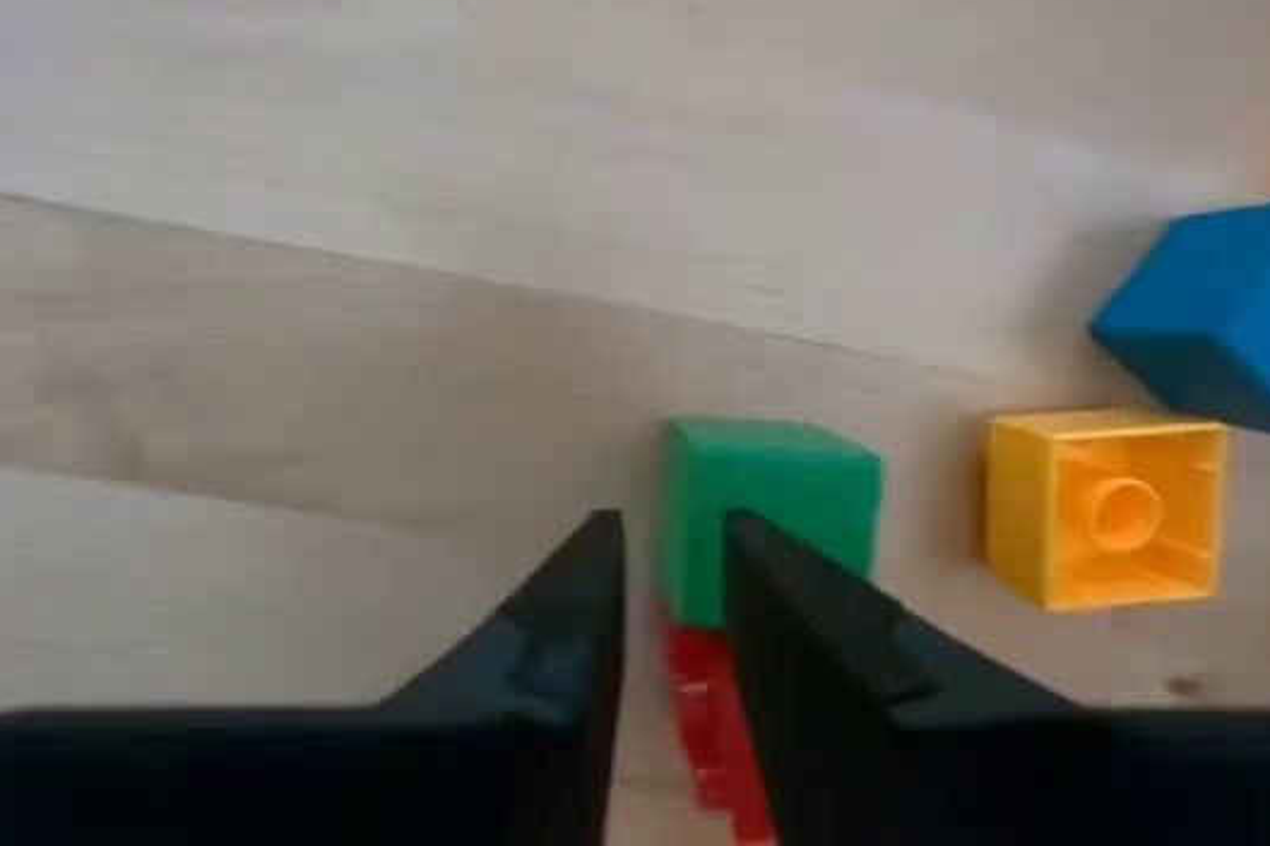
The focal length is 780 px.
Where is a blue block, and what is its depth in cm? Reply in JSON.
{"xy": [1239, 320], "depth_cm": 12.5}
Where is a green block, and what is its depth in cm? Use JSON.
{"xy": [780, 469], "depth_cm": 11.1}
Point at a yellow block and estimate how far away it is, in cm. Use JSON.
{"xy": [1105, 477], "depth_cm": 13.7}
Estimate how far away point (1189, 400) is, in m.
0.147
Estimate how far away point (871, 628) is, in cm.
6.8
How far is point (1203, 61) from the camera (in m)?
0.148
